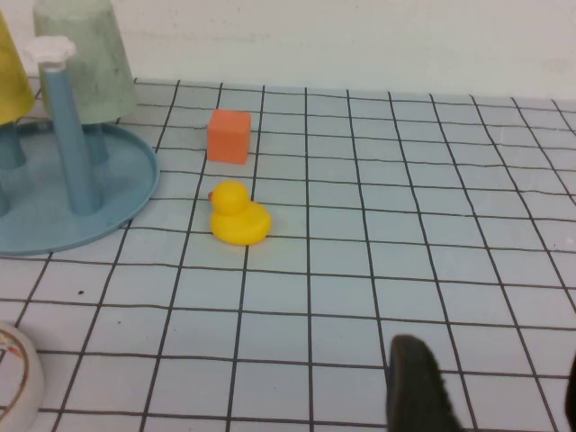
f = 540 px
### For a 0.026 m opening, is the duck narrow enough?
no

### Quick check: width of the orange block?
Around 0.038 m, I'd say.

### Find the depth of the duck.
0.436 m from the camera.

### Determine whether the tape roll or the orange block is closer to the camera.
the tape roll

